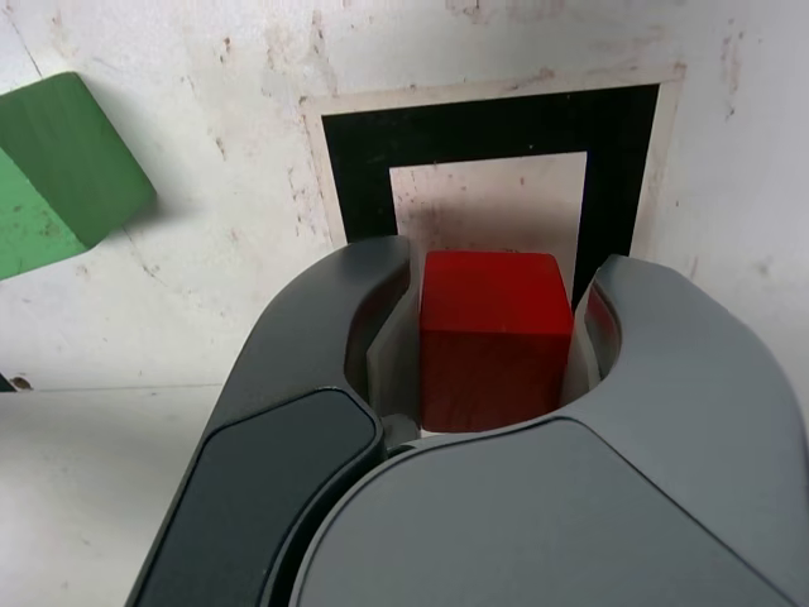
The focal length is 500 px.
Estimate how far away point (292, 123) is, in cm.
15.0
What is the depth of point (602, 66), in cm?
13.7
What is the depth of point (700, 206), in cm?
16.1
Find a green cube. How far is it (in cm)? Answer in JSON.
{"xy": [71, 180], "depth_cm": 13.3}
